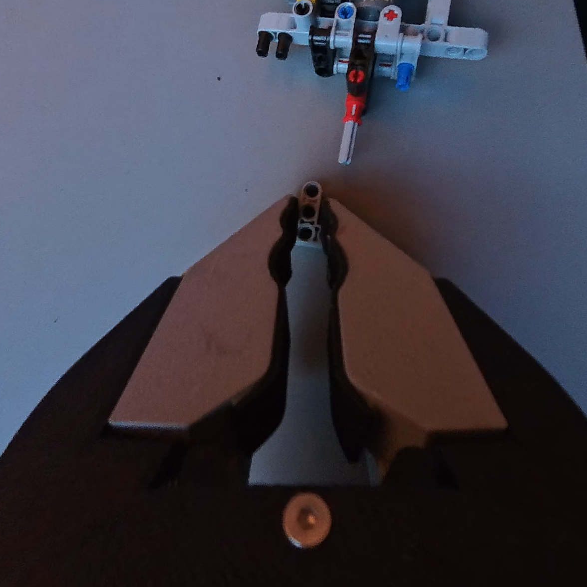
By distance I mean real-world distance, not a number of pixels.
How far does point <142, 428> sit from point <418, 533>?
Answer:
4.3 centimetres
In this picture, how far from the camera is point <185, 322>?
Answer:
8.6 centimetres
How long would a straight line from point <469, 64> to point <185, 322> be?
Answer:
15.0 centimetres
